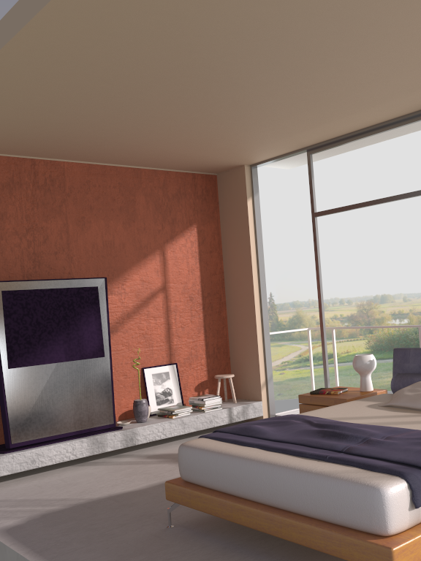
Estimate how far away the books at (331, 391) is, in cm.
615.6
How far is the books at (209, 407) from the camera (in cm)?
751.5
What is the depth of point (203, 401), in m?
7.51
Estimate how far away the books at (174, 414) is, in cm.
728.8
